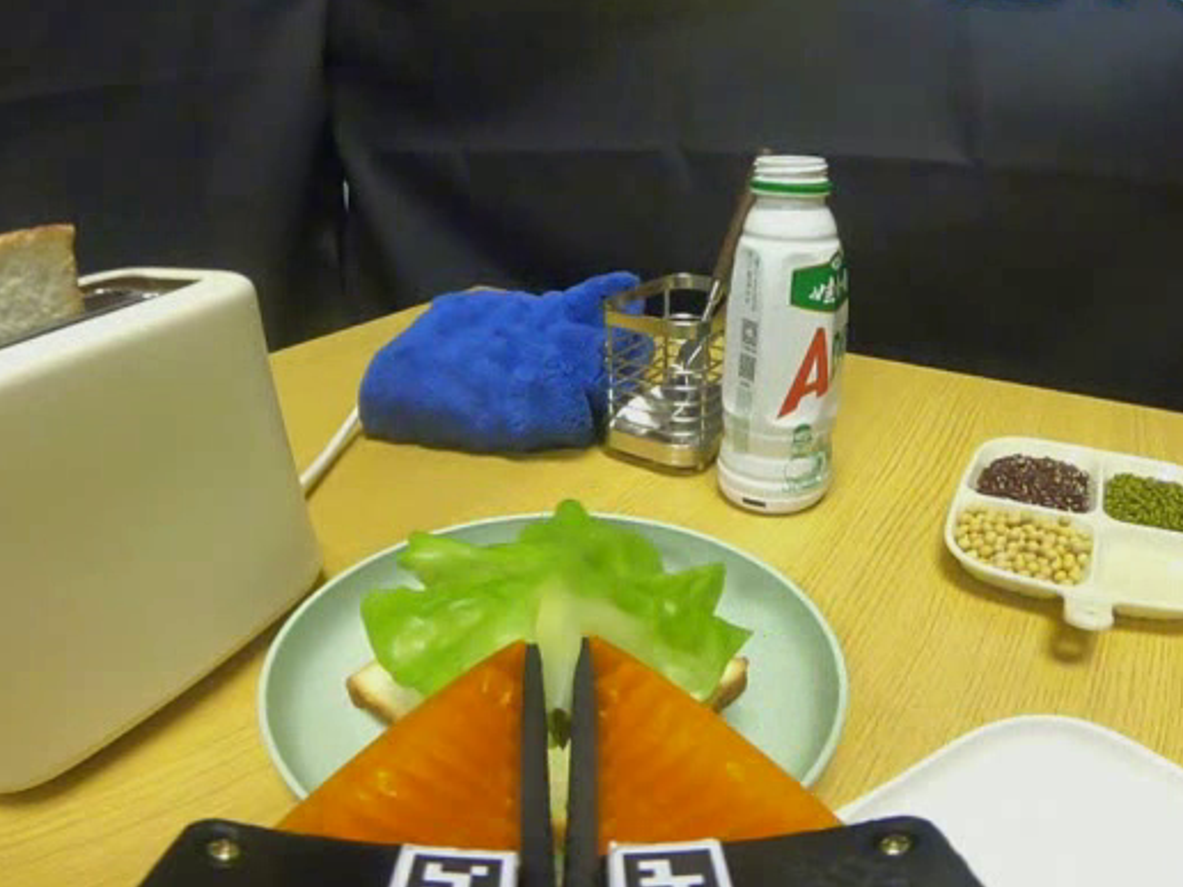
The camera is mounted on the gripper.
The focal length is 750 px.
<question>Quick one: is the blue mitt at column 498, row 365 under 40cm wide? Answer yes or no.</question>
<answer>yes</answer>
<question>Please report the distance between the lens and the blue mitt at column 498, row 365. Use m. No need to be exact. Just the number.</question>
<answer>0.47</answer>
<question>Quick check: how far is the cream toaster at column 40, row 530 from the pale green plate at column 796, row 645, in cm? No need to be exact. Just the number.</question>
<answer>27</answer>
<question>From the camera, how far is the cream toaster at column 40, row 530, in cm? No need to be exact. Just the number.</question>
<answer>19</answer>
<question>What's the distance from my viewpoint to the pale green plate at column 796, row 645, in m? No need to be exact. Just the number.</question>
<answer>0.26</answer>
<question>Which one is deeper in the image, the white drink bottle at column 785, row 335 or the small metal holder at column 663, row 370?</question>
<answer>small metal holder</answer>
